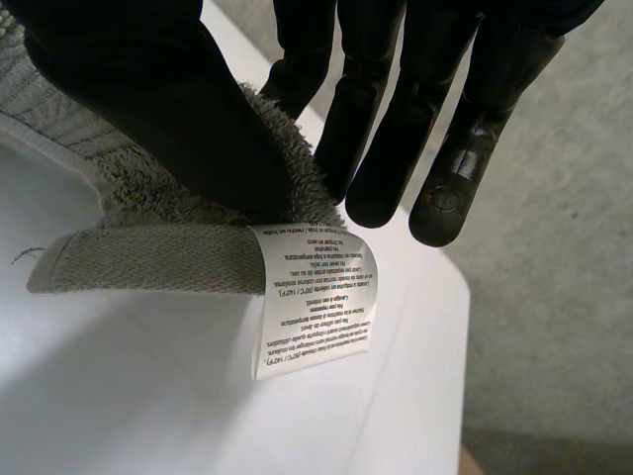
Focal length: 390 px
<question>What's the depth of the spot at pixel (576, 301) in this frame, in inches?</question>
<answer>approx. 26.8 inches</answer>
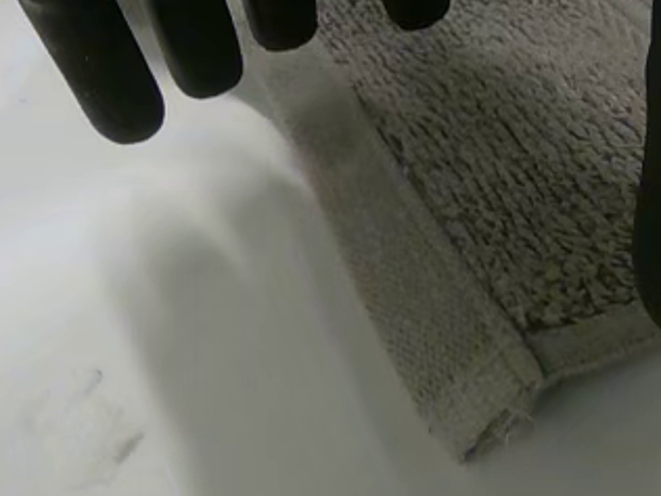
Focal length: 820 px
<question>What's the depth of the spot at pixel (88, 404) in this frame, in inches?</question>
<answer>approx. 6.5 inches</answer>
